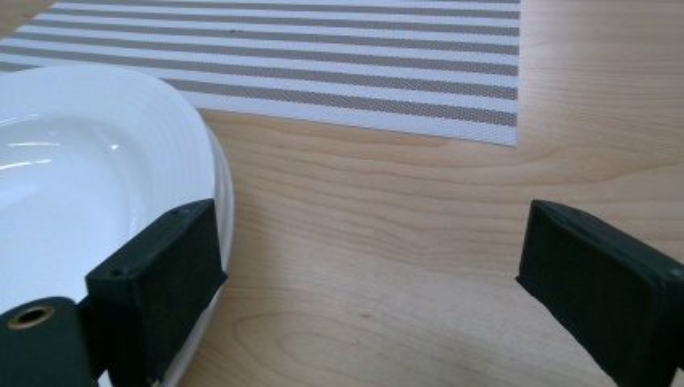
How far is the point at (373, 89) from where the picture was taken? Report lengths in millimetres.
223 millimetres.
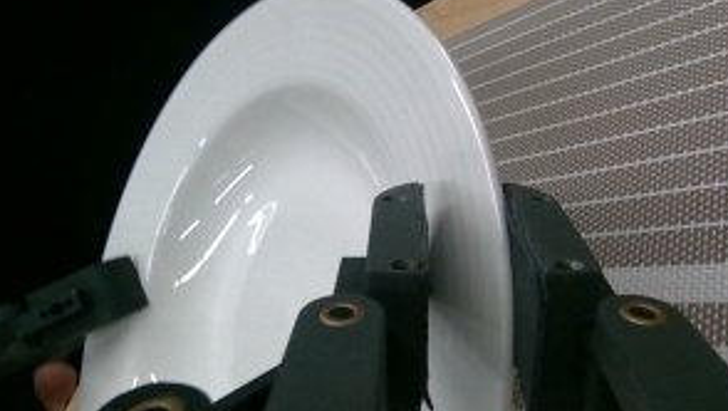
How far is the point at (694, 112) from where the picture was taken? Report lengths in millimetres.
161 millimetres.
